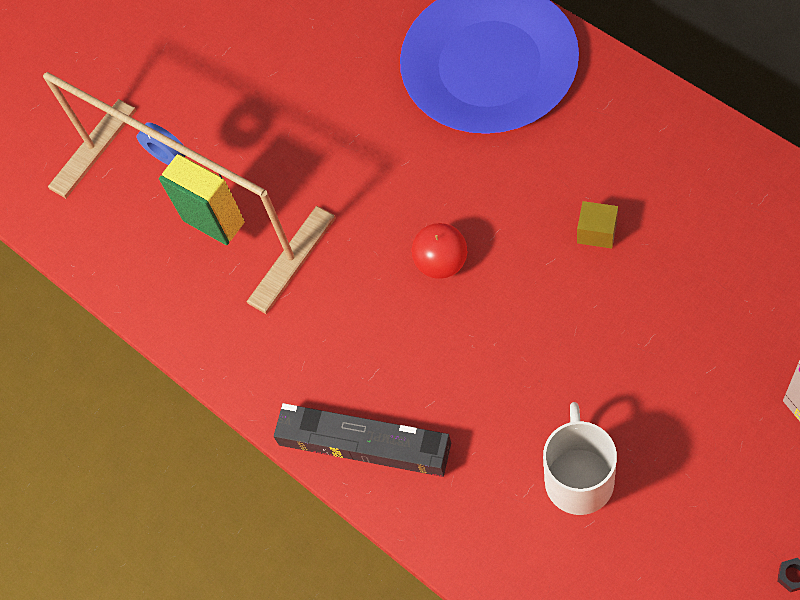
range to the point at (378, 589): 2.39 m.
the block near (597, 224) camera distance: 1.68 m.
the plate near (489, 62) depth: 1.84 m.
sensor-to-sponge near (202, 199) distance: 1.63 m.
the box near (363, 439) range from camera: 1.61 m.
the point at (419, 28) camera depth: 1.86 m.
the point at (176, 17) camera depth: 1.94 m.
